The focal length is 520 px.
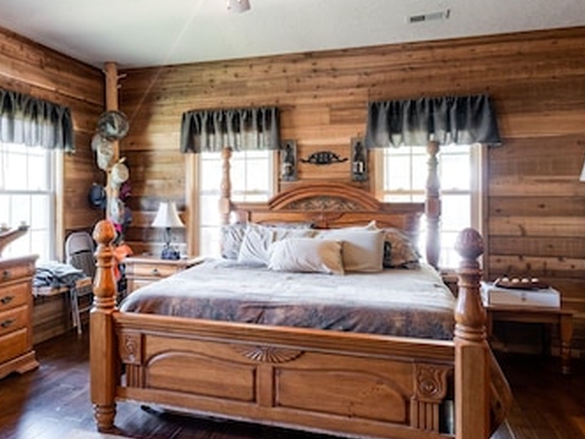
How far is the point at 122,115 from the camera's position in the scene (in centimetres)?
525

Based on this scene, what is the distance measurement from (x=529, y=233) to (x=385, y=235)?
1.39 metres

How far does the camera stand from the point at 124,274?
505 cm

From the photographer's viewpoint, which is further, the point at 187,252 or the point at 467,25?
the point at 187,252

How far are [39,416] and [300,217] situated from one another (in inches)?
108

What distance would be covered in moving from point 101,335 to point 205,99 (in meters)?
3.10

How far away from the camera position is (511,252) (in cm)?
478

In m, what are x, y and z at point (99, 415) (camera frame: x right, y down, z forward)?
(-1.12, 1.12, 2.92)

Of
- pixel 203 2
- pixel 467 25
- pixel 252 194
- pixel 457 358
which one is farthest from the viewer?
pixel 252 194

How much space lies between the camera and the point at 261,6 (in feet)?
12.6

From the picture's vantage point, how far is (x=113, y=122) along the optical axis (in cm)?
518

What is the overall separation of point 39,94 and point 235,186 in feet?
6.88

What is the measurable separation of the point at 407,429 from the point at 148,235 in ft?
12.1

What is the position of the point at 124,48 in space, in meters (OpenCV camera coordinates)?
(-1.62, -1.64, 4.72)

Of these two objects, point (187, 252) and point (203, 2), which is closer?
point (203, 2)

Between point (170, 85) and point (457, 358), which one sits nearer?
point (457, 358)

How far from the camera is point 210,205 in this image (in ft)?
17.8

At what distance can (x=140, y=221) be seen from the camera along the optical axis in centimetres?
555

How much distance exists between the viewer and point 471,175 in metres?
4.88

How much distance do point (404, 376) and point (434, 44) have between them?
329cm

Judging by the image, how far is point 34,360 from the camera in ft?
12.5

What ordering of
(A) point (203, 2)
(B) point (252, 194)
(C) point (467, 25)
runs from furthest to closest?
1. (B) point (252, 194)
2. (C) point (467, 25)
3. (A) point (203, 2)

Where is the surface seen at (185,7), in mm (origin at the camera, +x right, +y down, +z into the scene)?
(-812, -1593, 3747)
